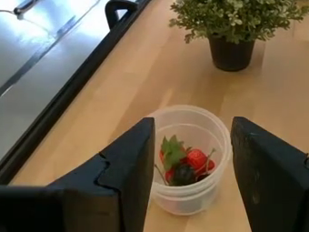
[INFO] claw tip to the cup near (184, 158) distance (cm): 24
